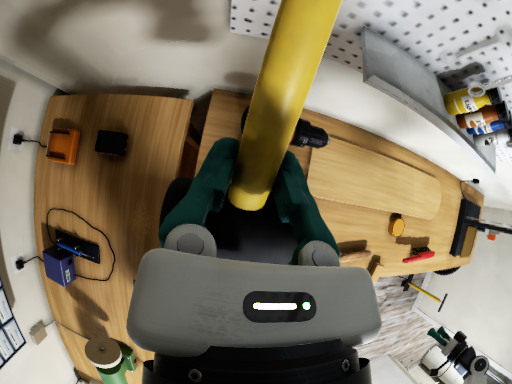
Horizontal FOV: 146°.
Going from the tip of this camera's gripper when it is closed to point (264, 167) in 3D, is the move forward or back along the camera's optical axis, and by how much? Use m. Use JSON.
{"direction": "back", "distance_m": 0.023}

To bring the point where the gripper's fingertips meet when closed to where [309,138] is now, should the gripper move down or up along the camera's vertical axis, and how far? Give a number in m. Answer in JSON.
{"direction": "up", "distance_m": 0.087}

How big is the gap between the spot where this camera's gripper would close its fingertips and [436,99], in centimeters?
32.5

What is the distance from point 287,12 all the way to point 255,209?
102mm

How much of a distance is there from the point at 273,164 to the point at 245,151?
0.015 meters

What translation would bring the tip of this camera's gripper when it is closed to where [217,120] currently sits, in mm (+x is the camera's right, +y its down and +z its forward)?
(-112, -190, 437)

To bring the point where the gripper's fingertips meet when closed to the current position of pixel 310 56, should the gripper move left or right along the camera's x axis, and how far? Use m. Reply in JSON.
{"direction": "right", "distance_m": 0.022}

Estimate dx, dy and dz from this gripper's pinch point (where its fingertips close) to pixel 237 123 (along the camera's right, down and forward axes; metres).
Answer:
(-0.053, -0.181, 0.445)

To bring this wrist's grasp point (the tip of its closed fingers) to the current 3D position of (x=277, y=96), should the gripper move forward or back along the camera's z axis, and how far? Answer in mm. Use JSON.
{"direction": "back", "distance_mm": 46}

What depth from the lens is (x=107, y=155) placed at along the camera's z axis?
0.517 metres

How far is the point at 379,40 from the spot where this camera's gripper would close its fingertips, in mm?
261

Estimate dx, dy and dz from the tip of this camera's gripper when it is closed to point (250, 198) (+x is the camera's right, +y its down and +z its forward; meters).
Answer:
(-0.002, 0.024, -0.009)

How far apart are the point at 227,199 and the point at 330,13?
109 mm

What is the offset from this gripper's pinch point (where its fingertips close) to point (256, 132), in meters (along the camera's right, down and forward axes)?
(0.001, -0.006, -0.034)

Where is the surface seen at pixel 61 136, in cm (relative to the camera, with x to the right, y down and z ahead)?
(-67.9, -19.4, 44.8)

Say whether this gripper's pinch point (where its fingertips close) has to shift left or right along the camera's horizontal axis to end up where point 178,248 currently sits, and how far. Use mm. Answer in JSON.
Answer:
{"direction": "left", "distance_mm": 24}

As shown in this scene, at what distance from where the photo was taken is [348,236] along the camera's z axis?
644 millimetres

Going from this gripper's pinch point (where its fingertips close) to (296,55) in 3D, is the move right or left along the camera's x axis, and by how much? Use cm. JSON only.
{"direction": "right", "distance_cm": 1.6}

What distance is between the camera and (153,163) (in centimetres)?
54.2

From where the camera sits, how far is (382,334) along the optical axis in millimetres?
1881
